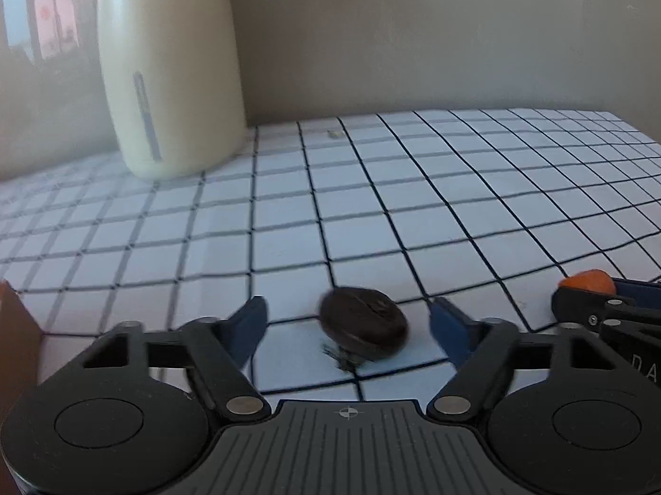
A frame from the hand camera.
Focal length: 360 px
Comparing the cream thermal jug and the dark wrinkled fruit, the smaller distance from the camera belongs to the dark wrinkled fruit.
